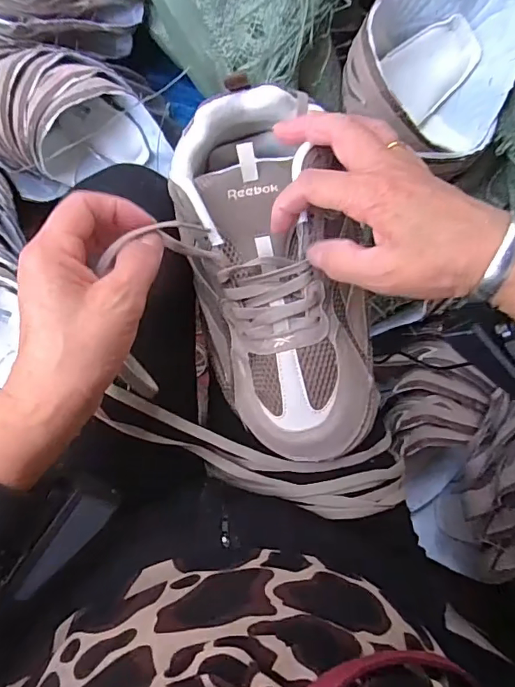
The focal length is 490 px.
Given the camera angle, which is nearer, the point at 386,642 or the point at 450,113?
the point at 386,642

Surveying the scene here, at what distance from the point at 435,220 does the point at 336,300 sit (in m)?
0.105

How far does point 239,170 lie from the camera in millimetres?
324

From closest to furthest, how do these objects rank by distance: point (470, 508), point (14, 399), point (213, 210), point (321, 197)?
point (14, 399) < point (321, 197) < point (213, 210) < point (470, 508)

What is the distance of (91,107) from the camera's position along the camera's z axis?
2.439ft

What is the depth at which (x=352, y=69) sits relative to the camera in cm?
52.4

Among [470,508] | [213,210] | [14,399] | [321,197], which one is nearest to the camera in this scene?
[14,399]

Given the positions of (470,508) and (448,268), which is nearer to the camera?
(448,268)

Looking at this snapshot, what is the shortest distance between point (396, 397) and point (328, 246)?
1.708 ft

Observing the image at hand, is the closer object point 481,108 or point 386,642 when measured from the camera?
point 386,642

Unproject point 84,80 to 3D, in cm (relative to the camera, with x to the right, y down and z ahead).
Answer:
(-23.5, -35.6, 64.7)

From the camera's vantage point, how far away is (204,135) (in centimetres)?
33.2

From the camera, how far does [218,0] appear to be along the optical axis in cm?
48.3

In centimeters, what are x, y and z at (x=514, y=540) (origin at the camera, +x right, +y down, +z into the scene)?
(33.2, 25.3, 64.1)

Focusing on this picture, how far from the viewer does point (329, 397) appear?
1.073ft

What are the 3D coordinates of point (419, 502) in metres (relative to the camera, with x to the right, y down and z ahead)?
(0.271, 0.265, 0.827)

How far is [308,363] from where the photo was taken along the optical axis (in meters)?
0.326

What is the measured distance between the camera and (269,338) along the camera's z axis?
32.7 centimetres

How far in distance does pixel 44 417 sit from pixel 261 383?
14.8 centimetres

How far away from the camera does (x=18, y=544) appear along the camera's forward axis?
0.253 m

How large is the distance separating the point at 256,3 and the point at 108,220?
0.335 m

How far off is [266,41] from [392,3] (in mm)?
152

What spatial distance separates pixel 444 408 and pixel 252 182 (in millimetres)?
513
